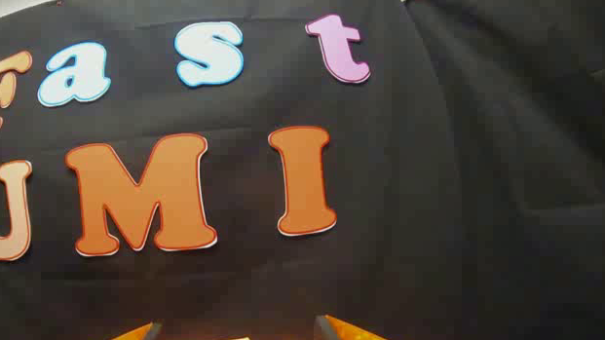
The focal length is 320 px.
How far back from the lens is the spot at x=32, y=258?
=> 621 millimeters or so.
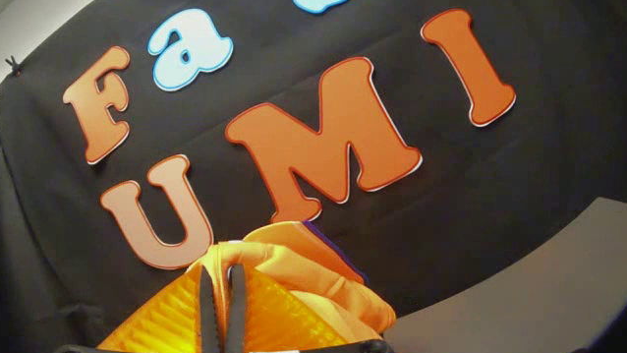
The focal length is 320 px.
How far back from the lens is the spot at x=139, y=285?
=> 817 millimeters or so.
